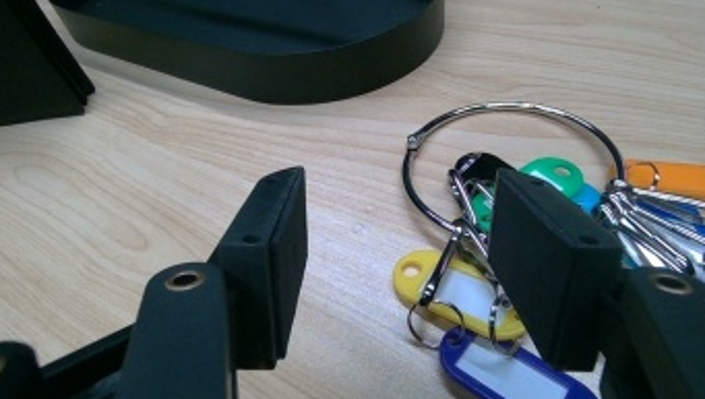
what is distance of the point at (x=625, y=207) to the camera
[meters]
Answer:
0.151 meters
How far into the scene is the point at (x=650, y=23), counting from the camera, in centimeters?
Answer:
24.4 centimeters
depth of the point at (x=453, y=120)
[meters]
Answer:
0.210 meters
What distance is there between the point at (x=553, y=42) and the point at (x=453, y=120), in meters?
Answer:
0.087 meters
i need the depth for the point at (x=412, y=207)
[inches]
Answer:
7.0 inches
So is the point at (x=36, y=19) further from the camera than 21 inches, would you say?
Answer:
no
